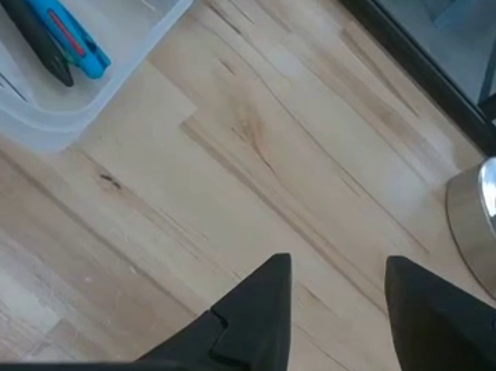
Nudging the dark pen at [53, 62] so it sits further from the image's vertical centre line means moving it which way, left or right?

Left.

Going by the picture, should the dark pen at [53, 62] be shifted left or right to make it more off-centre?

Left.

